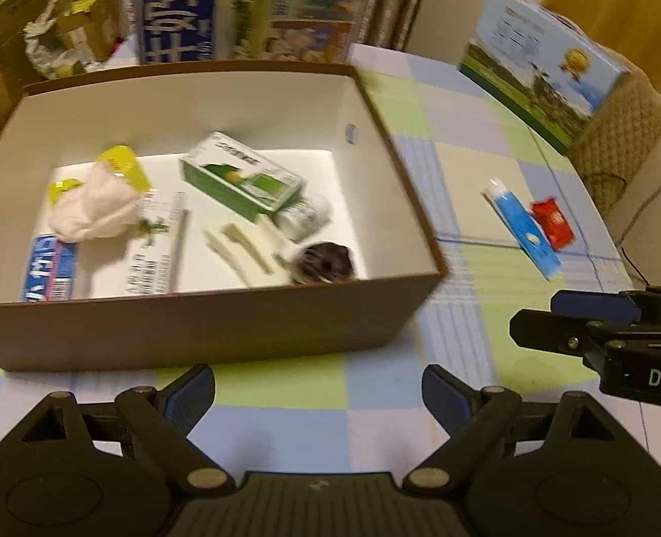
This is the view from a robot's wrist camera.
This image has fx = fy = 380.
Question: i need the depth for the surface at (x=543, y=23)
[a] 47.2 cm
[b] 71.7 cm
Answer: [a] 47.2 cm

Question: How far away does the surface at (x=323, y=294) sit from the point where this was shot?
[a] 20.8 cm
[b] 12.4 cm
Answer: [a] 20.8 cm

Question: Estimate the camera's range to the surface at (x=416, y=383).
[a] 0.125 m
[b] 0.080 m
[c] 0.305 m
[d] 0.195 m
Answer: [c] 0.305 m

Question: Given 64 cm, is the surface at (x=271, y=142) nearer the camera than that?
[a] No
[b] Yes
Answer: [b] Yes

